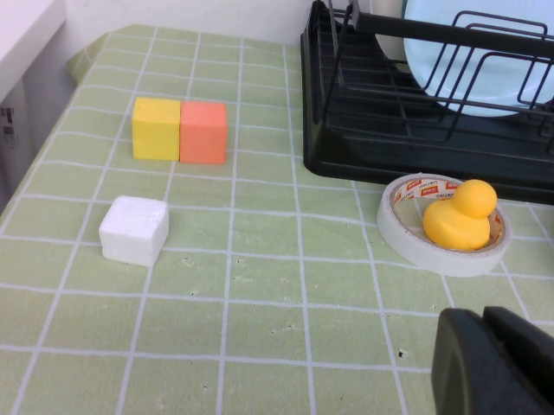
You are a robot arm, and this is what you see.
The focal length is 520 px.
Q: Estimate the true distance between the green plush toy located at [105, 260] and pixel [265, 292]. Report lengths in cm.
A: not found
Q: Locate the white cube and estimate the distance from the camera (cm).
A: [134, 229], 33.4 cm
